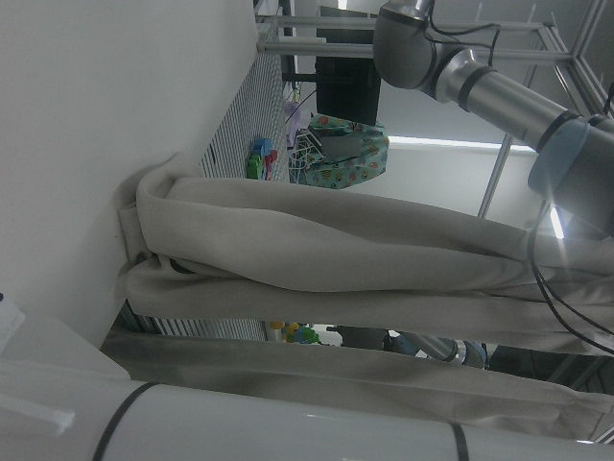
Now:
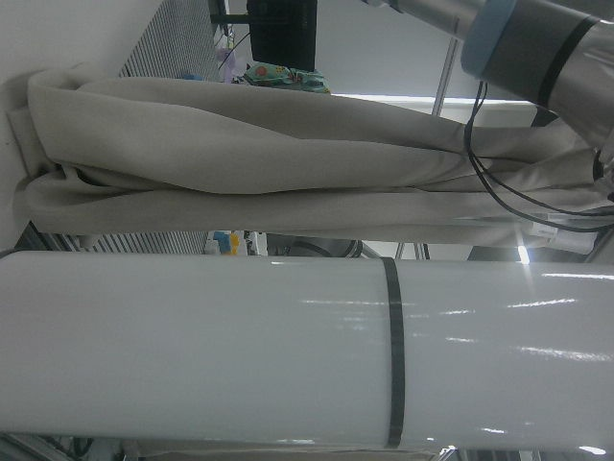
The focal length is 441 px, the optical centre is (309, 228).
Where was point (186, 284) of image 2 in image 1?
[285, 444]
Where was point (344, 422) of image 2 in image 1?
out of view
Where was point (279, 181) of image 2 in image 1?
[348, 282]
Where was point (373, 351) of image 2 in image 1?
out of view
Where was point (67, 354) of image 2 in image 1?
out of view
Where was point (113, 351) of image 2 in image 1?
out of view
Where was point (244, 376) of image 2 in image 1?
out of view
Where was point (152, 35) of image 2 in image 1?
[233, 111]
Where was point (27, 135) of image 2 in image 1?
[132, 229]
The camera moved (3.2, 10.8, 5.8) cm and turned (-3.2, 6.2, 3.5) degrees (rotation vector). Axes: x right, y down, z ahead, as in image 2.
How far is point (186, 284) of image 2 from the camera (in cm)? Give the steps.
In image 1: (285, 444)
Lens distortion: small
Without the rotation = (285, 444) rotated by (3.2, -6.2, -3.5) degrees = (250, 419)
Shift in y = 419 - 284 = 135 px
Pixels from centre = 419 - 228 = 191 px
Depth = (focal length · move down - pixels from centre · move ahead) / shift = (441 · 10.8 - 191 · 5.8) / 135 = (4762.8 - 1107.8) / 135 = 3655 / 135 = 27.1 cm
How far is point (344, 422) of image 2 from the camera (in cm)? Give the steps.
In image 1: out of view, so can't triangulate
Depth by eye ≈ 25.6 cm
